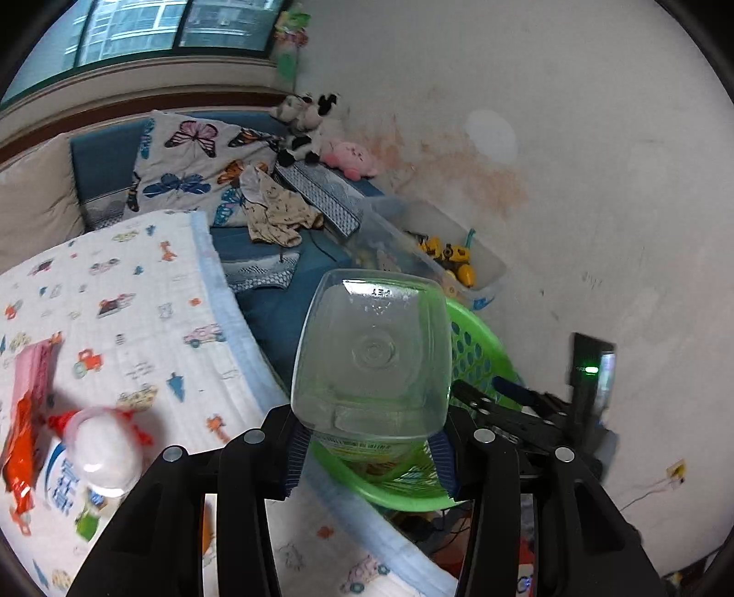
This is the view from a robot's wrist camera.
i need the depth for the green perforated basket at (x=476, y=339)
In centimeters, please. Approx. 36.7 centimeters.
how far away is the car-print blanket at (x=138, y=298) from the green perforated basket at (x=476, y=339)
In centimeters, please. Approx. 44.9 centimeters.
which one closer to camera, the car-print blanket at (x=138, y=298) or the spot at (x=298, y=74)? The car-print blanket at (x=138, y=298).
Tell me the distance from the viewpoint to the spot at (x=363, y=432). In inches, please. Approx. 3.2 inches.
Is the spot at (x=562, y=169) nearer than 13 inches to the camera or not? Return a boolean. False
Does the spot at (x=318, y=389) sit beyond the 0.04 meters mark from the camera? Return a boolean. True
